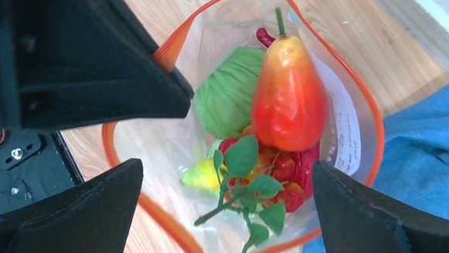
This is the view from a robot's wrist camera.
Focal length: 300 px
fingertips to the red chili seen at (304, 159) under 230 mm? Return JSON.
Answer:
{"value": true}
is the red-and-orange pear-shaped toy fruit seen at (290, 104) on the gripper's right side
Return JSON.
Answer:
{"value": true}
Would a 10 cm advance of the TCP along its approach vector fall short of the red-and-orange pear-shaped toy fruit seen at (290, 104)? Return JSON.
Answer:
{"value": false}
